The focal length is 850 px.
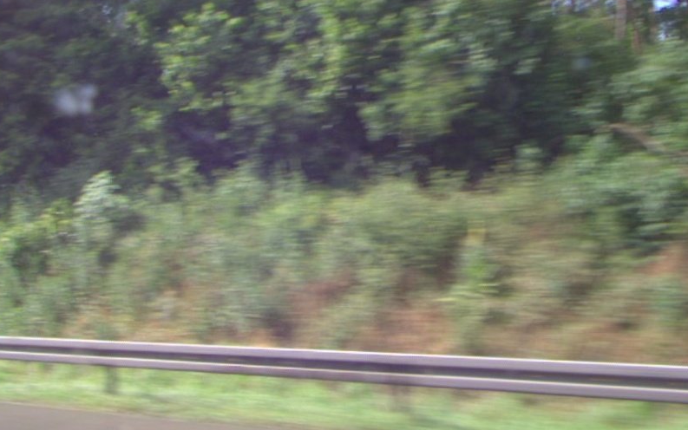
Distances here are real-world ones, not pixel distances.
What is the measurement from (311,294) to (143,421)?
4758 millimetres

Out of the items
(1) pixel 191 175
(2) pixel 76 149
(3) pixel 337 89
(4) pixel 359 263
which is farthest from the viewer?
(2) pixel 76 149

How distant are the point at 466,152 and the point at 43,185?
10.9m

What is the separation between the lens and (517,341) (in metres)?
11.3

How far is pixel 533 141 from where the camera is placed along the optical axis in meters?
15.9

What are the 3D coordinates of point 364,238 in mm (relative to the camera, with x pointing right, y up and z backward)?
(305, -369, -13371)

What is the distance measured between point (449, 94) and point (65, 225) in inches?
328

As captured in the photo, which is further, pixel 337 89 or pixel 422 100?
pixel 337 89

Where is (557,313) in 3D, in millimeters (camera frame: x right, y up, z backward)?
(2849, -1285, -11625)

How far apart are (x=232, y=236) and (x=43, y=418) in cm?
726

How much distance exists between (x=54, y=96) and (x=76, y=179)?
220 cm

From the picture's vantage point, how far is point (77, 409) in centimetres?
973

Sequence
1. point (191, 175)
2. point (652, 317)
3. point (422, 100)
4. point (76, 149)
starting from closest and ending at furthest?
1. point (652, 317)
2. point (422, 100)
3. point (191, 175)
4. point (76, 149)

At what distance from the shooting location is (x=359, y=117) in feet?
60.3

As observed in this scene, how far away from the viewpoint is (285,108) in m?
16.8

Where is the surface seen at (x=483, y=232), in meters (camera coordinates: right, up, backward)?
(2.09, -0.27, -13.12)

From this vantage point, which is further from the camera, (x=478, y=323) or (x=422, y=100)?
(x=422, y=100)

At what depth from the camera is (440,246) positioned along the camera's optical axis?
13.0 m

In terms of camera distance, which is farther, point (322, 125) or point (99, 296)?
point (322, 125)

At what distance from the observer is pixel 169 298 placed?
1426 cm

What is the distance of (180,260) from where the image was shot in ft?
50.1

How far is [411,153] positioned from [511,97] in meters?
2.31

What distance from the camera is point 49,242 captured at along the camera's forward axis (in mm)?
17360
